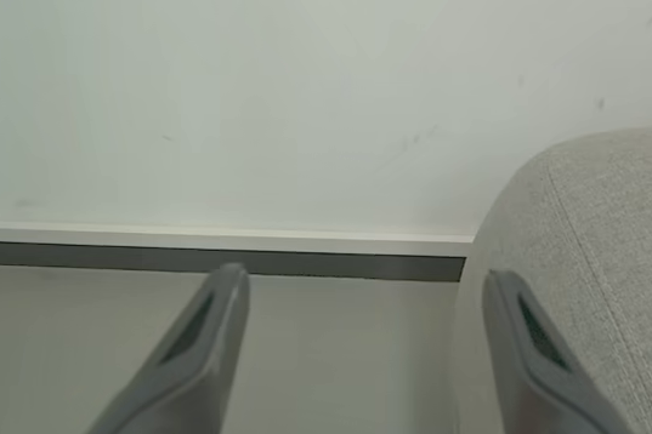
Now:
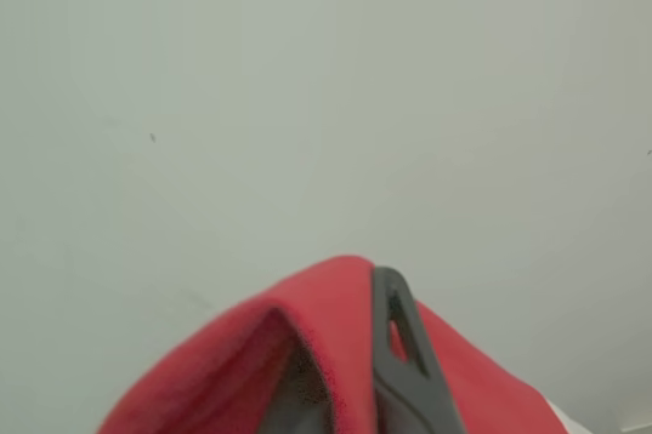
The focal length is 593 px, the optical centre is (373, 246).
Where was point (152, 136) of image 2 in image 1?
out of view
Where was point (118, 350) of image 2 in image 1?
out of view
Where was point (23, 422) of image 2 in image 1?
[256, 21]
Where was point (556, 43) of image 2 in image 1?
out of view
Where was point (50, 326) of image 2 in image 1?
out of view
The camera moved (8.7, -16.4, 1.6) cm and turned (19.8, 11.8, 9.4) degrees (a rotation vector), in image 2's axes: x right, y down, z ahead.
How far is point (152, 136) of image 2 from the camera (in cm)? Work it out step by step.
Match in image 1: out of view, so can't triangulate
Depth ≈ 54.4 cm
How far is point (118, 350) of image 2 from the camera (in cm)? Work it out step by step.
Match in image 1: out of view, so can't triangulate
Depth ≈ 58.9 cm
